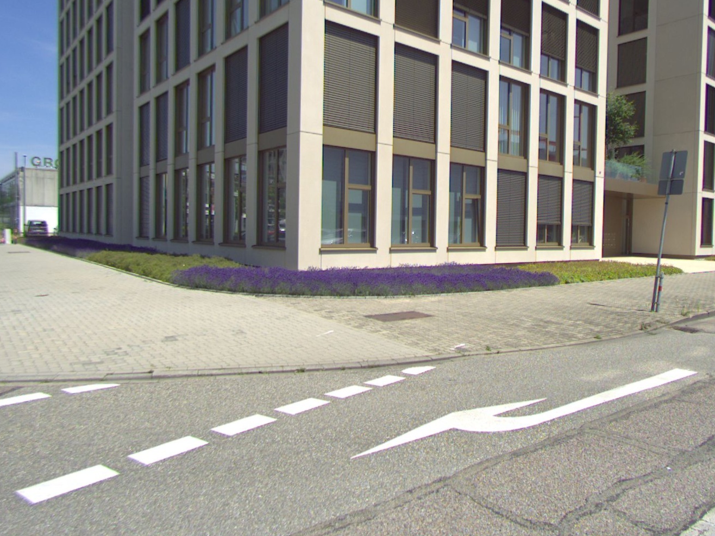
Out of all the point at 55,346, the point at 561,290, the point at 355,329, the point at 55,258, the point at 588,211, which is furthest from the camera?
the point at 588,211

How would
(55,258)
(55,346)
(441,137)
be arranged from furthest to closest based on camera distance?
(55,258) → (441,137) → (55,346)

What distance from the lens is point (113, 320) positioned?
30.2 ft

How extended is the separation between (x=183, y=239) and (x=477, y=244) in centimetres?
1243

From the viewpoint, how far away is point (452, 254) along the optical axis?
19198 millimetres

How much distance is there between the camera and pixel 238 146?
1867 cm

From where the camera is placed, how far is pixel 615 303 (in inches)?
492

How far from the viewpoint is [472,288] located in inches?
549

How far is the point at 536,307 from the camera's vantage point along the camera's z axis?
11.8 meters

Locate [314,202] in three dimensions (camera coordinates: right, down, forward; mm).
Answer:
(-1238, -1844, 15666)

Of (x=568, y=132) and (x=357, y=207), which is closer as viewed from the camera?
(x=357, y=207)

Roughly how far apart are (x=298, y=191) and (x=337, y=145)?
6.53 feet

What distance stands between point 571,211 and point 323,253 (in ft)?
43.7

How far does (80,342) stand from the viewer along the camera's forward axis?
766cm

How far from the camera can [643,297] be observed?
13.6 metres

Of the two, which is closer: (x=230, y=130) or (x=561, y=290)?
(x=561, y=290)

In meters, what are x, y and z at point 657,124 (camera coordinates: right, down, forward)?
(19.83, -9.09, 34.32)

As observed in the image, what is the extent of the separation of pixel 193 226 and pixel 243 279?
1057 cm

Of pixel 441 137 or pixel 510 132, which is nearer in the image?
pixel 441 137

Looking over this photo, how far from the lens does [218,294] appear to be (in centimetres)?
1218

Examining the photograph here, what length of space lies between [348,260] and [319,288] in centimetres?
454

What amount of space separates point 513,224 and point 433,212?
4.57 meters

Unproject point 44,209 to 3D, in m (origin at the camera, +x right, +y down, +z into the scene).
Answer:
(-35.79, -6.44, 63.50)
